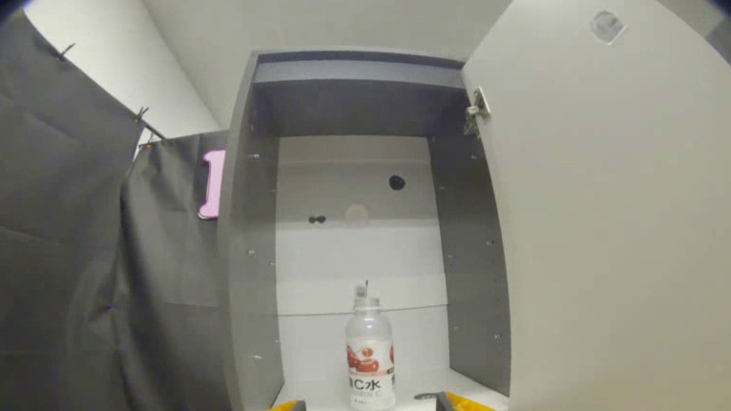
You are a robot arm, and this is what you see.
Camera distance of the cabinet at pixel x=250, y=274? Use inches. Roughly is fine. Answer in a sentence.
The cabinet at pixel x=250, y=274 sits about 16in away.
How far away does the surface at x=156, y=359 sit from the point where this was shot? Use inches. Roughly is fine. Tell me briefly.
28in from the camera.
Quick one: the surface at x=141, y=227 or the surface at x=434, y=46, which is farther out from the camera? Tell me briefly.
the surface at x=434, y=46
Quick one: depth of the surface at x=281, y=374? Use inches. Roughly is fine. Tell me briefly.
Maybe 19in.
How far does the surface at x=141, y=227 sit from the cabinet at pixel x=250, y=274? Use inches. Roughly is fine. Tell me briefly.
Roughly 33in in a straight line.
